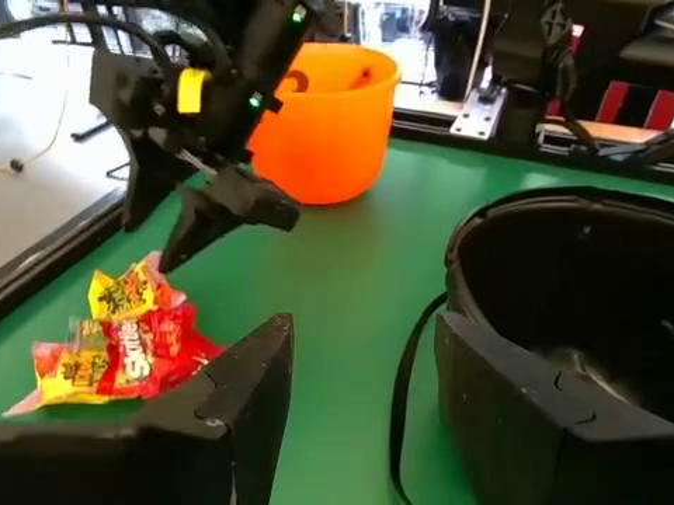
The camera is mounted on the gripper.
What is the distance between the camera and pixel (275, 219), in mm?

Its depth is about 276 mm.

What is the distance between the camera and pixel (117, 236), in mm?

Its depth is about 448 mm.

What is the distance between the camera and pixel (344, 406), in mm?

Its depth is about 307 mm.

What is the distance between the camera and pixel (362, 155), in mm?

Its depth is about 464 mm.

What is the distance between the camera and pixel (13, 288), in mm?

Its depth is about 363 mm.

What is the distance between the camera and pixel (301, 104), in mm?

Its depth is about 402 mm.

